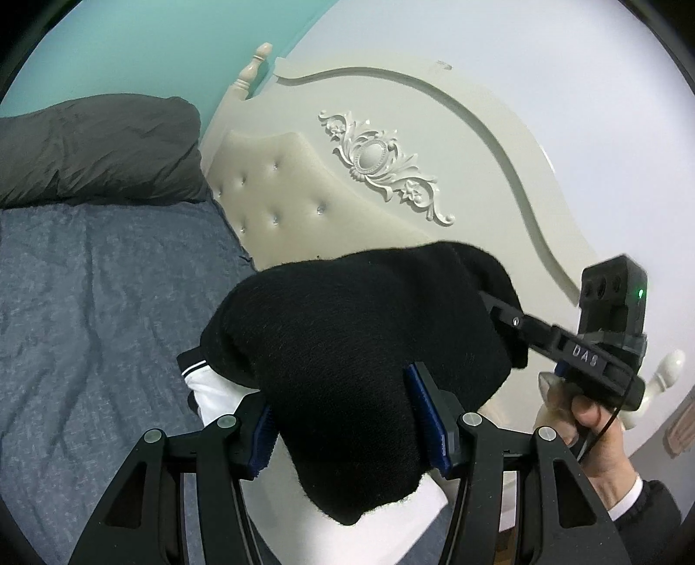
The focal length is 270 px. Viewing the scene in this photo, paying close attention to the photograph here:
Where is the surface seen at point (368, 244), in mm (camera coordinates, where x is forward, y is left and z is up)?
(477, -36, 91)

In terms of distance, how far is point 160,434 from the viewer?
0.205ft

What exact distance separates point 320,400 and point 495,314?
153 mm

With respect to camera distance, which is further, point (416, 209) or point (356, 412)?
point (416, 209)

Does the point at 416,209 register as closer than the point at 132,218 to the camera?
Yes

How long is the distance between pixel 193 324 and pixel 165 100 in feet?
2.09

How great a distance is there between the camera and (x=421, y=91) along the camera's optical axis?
0.39 m

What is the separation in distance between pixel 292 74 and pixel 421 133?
1.462 feet

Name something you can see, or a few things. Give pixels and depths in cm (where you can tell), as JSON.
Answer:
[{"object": "white folded garment", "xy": [213, 387], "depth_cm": 29.9}, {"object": "folded black fleece garment", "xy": [348, 348], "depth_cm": 9.1}, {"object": "blue-grey bed sheet", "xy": [87, 304]}]

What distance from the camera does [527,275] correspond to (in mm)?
344

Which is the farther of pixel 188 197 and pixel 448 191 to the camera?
pixel 188 197

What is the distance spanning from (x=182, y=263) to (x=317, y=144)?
0.41m

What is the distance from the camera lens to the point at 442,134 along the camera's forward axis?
384 mm

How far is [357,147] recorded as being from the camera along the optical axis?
1.562 ft

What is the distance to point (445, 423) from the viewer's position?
0.230 ft

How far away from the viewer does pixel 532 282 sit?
13.44 inches

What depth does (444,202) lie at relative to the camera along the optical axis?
404 mm

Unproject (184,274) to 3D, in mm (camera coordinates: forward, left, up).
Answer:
(514, 366, 45)
